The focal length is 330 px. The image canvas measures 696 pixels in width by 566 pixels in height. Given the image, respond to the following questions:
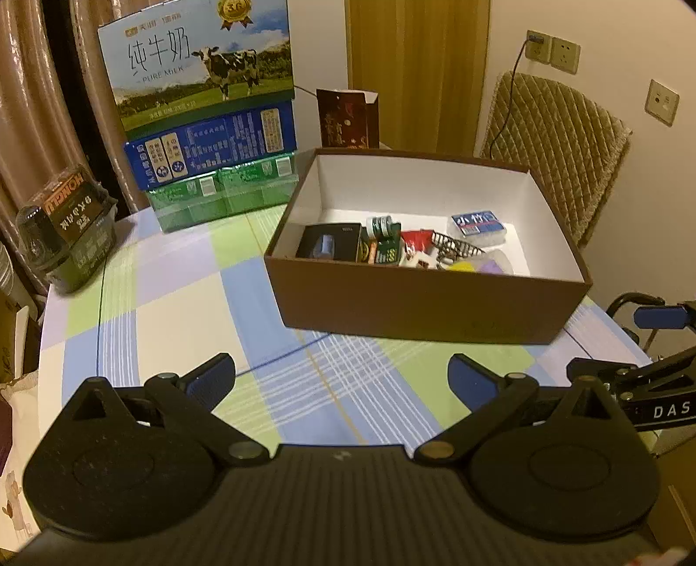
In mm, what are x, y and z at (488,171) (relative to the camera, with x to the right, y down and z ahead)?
(215, -169, 445)

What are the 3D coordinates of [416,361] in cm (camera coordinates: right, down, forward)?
(7.7, 8.9, 35.9)

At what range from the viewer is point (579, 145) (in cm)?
62.3

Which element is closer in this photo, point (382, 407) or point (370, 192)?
point (382, 407)

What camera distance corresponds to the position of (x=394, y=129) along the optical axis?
2.603 ft

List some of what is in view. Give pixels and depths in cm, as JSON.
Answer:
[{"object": "dark red paper bag", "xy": [345, 118], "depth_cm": 55.8}, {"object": "blue-labelled tissue pack", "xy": [479, 223], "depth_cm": 46.5}, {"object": "black box", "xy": [328, 248], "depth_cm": 40.9}, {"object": "wrapped dark package", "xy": [68, 226], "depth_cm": 37.3}, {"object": "checked tablecloth", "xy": [181, 305], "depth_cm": 41.8}, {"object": "brown cardboard box", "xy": [417, 307], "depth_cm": 32.8}]

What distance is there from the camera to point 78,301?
1.370ft

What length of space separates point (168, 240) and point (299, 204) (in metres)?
0.276

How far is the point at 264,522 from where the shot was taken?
0.041m

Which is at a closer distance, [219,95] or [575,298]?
[575,298]

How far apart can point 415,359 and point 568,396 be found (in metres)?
0.293

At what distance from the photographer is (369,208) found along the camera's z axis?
0.532 metres

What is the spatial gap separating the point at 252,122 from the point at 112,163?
1.059 meters

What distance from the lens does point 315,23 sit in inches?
24.70

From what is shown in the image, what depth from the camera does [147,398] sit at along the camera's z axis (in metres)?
0.078

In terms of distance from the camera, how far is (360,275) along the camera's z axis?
304 millimetres

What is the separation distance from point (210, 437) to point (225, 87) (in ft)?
1.551

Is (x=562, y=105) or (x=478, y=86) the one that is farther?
(x=478, y=86)
